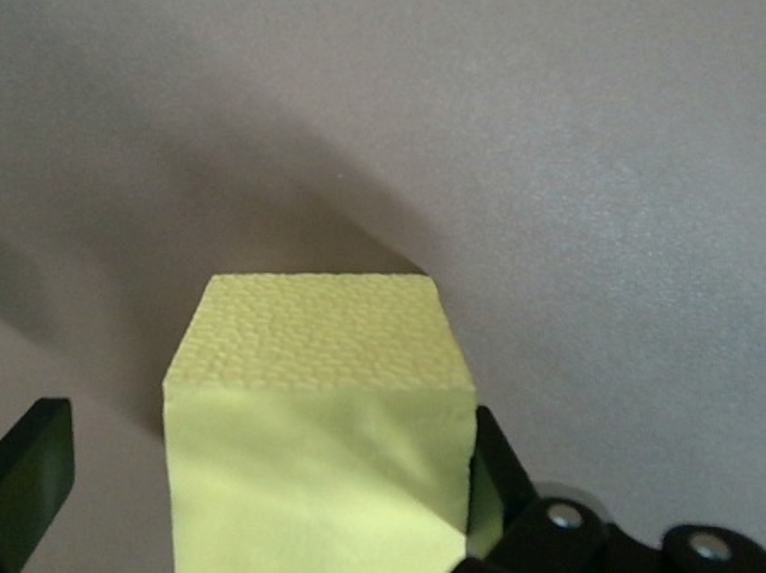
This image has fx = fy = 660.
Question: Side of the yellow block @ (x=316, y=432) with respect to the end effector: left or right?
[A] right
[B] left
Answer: [A]

